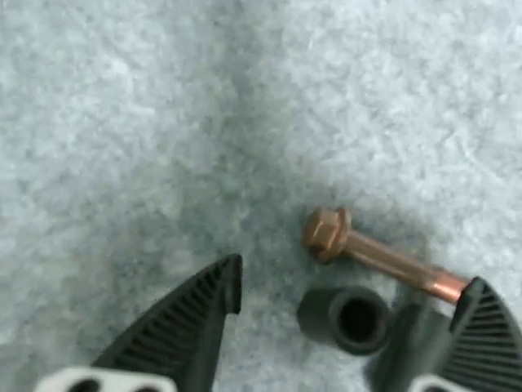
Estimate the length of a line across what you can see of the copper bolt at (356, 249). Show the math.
Actual size ≈ 5.1 cm
Edge pixels: (307, 220), (432, 295)
Size in the image = √((432 - 307)² + (295 - 220)²) = 146 px
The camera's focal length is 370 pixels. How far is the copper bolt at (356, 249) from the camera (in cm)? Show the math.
Depth = focal length · actual size / size in the image = 370 · 5.1 / 146 = 12.9 cm
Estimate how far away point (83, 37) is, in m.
0.14
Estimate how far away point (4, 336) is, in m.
0.11
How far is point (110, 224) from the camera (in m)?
0.12
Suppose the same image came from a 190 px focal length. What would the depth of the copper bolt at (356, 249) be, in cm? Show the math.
Depth = focal length · actual size / size in the image = 190 · 5.1 / 146 = 6.6 cm
